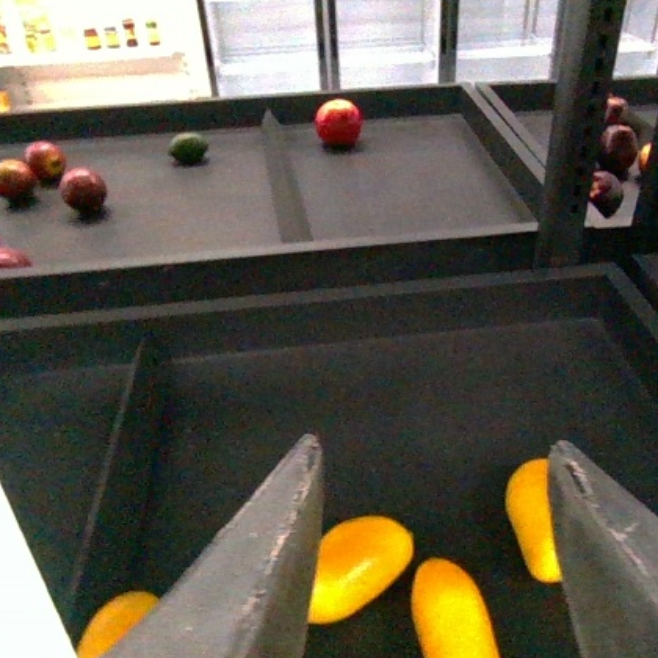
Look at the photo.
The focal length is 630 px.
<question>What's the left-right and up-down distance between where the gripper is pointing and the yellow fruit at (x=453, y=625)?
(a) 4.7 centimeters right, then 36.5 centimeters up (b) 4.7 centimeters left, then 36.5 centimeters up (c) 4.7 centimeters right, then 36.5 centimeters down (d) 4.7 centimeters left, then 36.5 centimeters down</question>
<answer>c</answer>
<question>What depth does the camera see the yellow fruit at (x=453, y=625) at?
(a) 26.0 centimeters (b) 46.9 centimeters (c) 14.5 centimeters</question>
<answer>b</answer>
